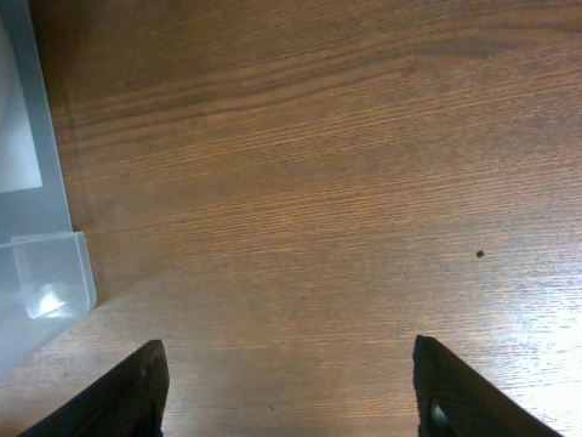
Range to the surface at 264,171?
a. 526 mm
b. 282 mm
b.
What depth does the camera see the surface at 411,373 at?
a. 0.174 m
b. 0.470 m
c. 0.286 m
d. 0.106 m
c.
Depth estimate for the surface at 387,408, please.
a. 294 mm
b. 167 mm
a.
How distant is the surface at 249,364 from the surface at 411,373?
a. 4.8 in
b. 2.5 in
a.
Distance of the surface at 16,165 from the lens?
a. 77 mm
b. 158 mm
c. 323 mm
c.
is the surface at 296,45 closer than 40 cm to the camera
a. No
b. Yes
b.
